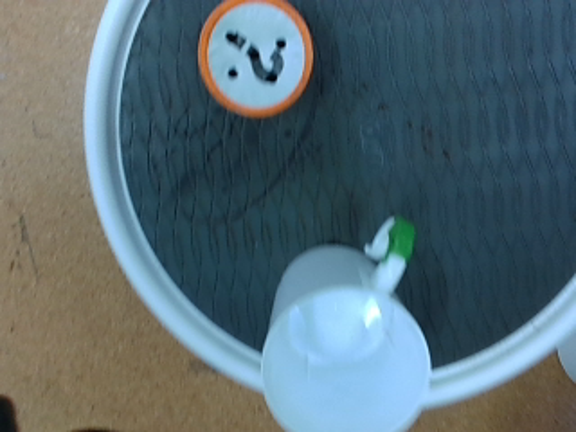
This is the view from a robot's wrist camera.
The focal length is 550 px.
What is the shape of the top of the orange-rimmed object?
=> The top of the orange-rimmed object is round.
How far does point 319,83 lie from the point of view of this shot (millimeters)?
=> 291 mm.
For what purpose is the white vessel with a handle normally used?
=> Drinking beverages
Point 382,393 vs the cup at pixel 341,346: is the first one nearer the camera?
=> Yes.
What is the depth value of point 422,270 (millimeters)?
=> It's about 315 mm away.
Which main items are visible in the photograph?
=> A mug, an orange-rimmed pod and a tray
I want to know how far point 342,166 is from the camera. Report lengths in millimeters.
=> Point 342,166 sits about 302 mm away.
